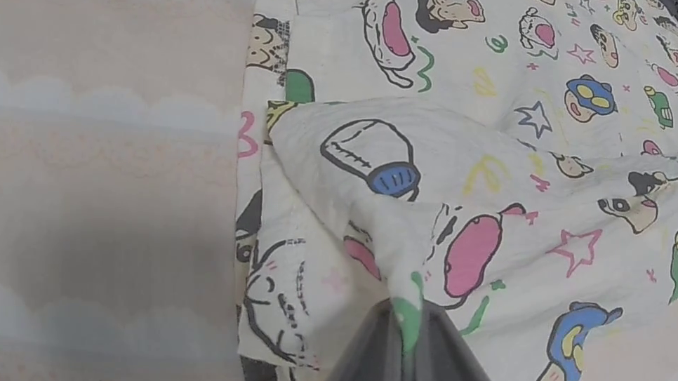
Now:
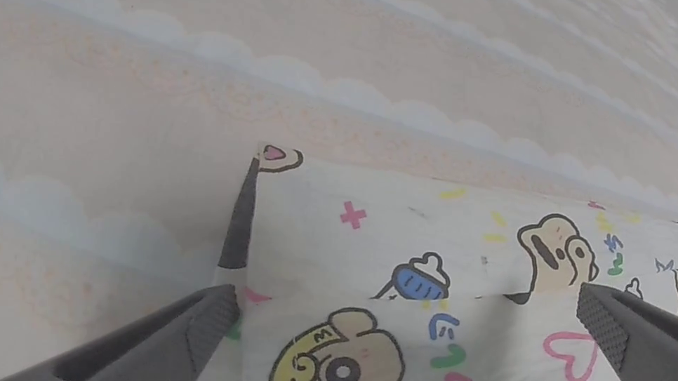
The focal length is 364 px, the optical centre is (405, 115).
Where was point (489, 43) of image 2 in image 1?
out of view
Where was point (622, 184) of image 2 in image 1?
out of view
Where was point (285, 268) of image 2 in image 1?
out of view
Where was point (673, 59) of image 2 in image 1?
out of view
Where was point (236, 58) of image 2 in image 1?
out of view
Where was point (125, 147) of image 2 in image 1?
out of view
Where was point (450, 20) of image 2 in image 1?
out of view
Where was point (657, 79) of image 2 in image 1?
out of view
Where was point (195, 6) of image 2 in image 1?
out of view
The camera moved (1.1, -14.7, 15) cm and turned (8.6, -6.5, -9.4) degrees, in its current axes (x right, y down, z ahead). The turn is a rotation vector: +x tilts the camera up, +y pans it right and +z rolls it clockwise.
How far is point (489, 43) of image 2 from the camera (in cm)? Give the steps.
Match in image 1: out of view, so can't triangulate
Depth by eye ~ 21.3 cm
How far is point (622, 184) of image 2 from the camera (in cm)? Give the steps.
Match in image 1: out of view, so can't triangulate
Depth by eye ~ 19.3 cm
